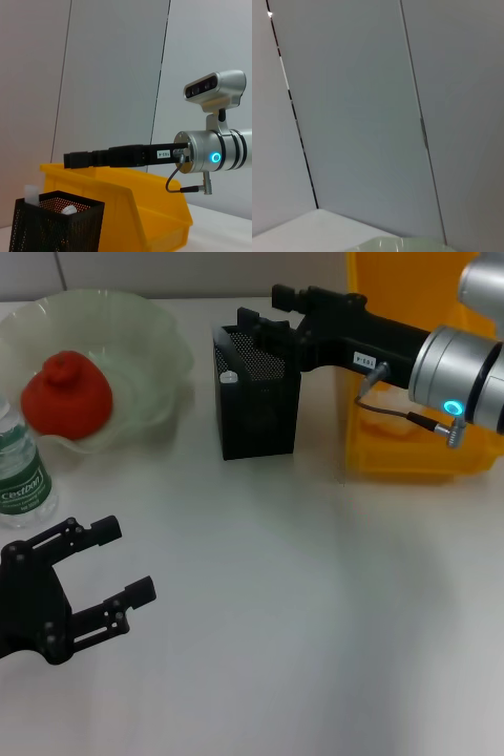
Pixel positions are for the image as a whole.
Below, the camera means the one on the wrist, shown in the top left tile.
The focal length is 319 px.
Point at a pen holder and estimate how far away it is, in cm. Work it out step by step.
Position in the image: (53, 226)
Edge pixels: (12, 221), (102, 221)
Span in pixels = 102 - 12 = 90 px
True span ≈ 9.7 cm
Distance = focal length · true span / span in pixels = 319 · 9.7 / 90 = 34.4 cm
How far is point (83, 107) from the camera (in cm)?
69.4
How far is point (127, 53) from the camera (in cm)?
81.6
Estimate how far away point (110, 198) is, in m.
0.44
